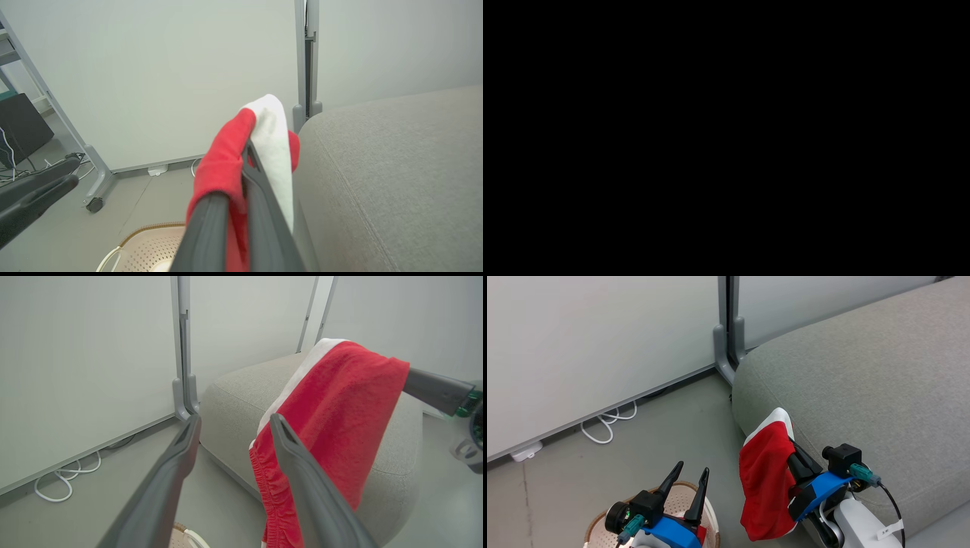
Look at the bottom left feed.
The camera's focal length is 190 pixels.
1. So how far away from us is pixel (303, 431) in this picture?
approx. 184 millimeters
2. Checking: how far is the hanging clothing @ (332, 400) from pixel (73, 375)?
approx. 649 millimeters
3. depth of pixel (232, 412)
approx. 482 millimeters
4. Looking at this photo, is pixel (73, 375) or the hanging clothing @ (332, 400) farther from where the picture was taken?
pixel (73, 375)
